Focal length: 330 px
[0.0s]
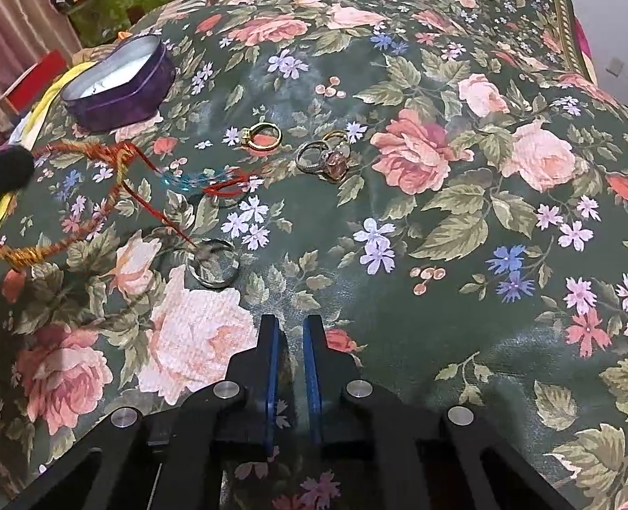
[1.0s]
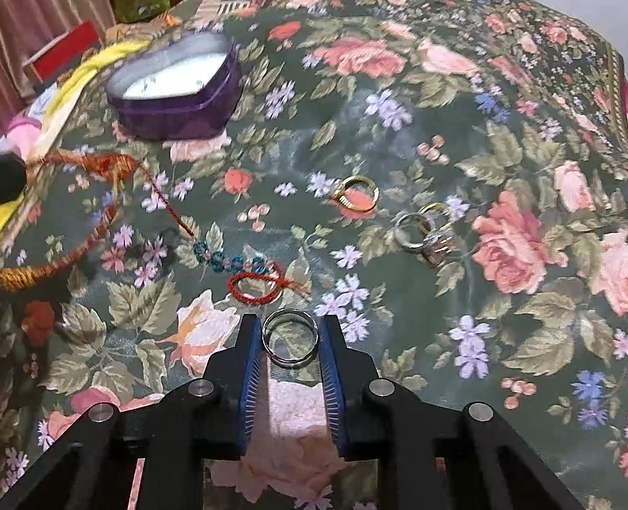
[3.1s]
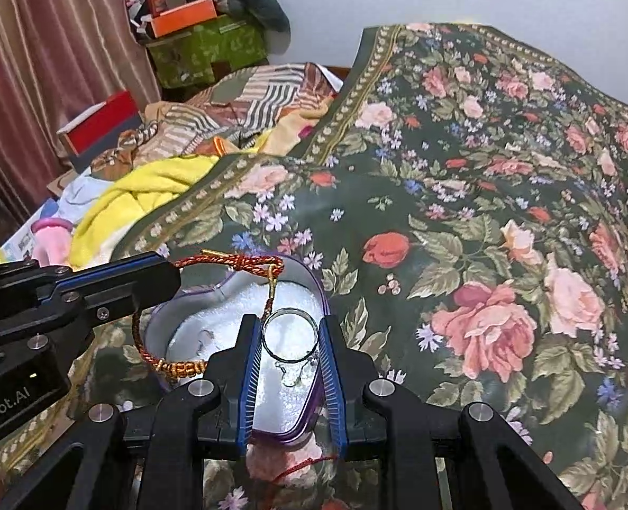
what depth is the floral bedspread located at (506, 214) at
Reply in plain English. The floral bedspread located at (506, 214) lies at roughly 0.204 m from the camera.
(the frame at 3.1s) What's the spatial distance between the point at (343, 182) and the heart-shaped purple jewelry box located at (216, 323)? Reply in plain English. Measured in 3D, the distance from the point at (343, 182) to the heart-shaped purple jewelry box located at (216, 323) is 0.141 m.
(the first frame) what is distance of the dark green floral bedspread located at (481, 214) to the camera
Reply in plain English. The distance from the camera to the dark green floral bedspread located at (481, 214) is 0.127 m.
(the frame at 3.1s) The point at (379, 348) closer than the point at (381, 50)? Yep.
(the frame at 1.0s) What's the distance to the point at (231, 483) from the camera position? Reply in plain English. The picture puts the point at (231, 483) at a depth of 0.098 m.
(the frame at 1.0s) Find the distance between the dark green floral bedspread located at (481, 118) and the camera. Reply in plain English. The dark green floral bedspread located at (481, 118) lies at roughly 0.169 m from the camera.
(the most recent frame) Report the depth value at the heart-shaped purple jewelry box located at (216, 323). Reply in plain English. From the look of it, the heart-shaped purple jewelry box located at (216, 323) is 0.171 m from the camera.
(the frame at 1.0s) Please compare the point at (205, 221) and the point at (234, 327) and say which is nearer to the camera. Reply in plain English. Comparing the point at (205, 221) and the point at (234, 327), the smaller distance from the camera belongs to the point at (234, 327).
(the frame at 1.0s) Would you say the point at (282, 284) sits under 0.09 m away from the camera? Nope.
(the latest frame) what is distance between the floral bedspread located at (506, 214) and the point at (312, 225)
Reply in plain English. The Euclidean distance from the floral bedspread located at (506, 214) to the point at (312, 225) measures 0.143 m.
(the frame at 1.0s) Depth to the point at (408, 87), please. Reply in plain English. Along the camera's viewing axis, the point at (408, 87) is 0.175 m out.
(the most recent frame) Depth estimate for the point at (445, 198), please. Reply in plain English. The z-distance from the camera to the point at (445, 198) is 0.244 m.
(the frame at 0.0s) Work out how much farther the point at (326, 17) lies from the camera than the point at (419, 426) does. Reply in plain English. The range offset of the point at (326, 17) beyond the point at (419, 426) is 0.151 m.
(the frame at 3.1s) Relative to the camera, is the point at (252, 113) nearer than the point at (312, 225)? Nope.
